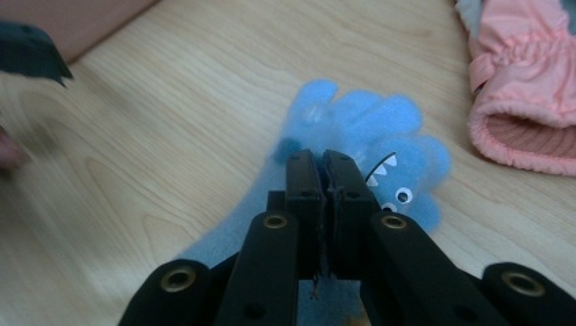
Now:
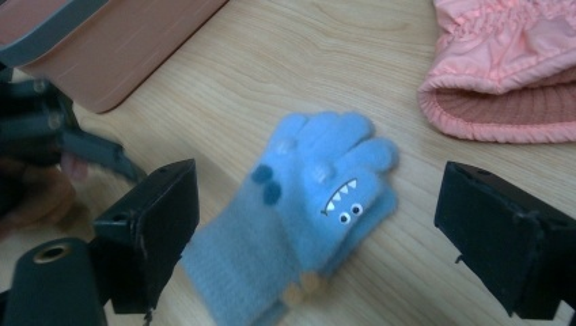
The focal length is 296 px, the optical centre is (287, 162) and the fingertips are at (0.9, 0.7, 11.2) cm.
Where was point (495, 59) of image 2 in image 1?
[554, 91]
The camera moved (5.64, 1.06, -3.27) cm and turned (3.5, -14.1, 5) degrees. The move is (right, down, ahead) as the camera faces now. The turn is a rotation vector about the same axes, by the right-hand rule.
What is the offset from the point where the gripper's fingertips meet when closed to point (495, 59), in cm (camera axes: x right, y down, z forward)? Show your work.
Match in image 1: (554, 91)
Lens distortion: small
Corrected for the turn = (554, 91) rotated by (-3.5, 14.1, -5) degrees = (710, 57)
Parallax in x = 710 - 495 = 215 px
Pixels from centre = 710 - 287 = 423 px
Depth = (focal length * move right - pixels from centre * move ahead) / parallax = (296 * 5.64 - 423 * (-3.27)) / 215 = (1669.44 - (-1383.21)) / 215 = 3052.65 / 215 = 14.2 cm
Right of the camera = (x - centre x) * depth / focal length = (495 - 287) * 14.2 / 296 = 10.0 cm
Down from the camera = (y - centre y) * depth / focal length = (59 - 162) * 14.2 / 296 = -4.9 cm
From the fingertips = (right, down, depth) - fingertips = (10.0, -4.9, 14.2) - (0.9, 0.7, 11.2) = (9.1, -5.6, 3.0) cm
Would the fingertips close on that exact spot? no
